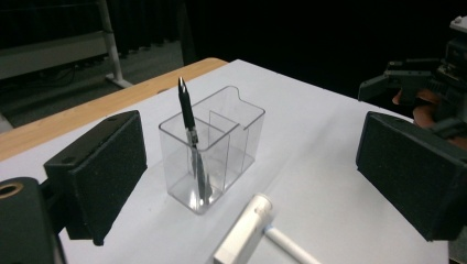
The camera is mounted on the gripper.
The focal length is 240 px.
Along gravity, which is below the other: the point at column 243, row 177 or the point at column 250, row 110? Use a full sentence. Of the point at column 243, row 177 and the point at column 250, row 110, the point at column 243, row 177 is lower.
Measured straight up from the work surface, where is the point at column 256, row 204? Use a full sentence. Measured up from the work surface, the point at column 256, row 204 is at 2.4 cm.
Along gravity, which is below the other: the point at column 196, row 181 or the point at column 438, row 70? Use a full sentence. Of the point at column 196, row 181 and the point at column 438, row 70, the point at column 196, row 181 is lower.
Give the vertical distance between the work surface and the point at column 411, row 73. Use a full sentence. Measured up from the work surface, the point at column 411, row 73 is at 14.7 cm.
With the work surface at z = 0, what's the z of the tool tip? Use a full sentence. The tool tip's height over the work surface is 18.0 cm.
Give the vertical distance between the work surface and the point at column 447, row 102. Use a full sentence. Relative to the work surface, the height of the point at column 447, row 102 is 13.4 cm.
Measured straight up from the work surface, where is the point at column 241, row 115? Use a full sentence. The point at column 241, row 115 is 6.6 cm above the work surface.
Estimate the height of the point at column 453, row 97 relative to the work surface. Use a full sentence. The point at column 453, row 97 is 14.2 cm above the work surface.
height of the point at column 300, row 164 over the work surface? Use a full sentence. Measured up from the work surface, the point at column 300, row 164 is at 0.0 cm.
